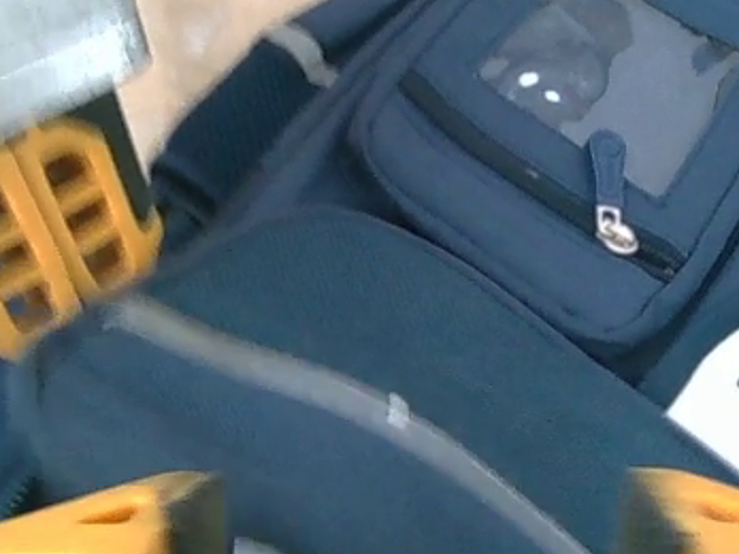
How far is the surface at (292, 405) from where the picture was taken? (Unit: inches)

around 8.1 in

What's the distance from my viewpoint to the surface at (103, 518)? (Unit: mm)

around 82 mm

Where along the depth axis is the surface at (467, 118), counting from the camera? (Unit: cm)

around 28.0 cm

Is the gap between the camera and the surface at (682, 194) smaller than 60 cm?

yes

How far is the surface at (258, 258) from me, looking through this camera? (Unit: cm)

around 23.3 cm

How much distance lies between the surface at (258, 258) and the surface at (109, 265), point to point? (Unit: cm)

around 5.7 cm

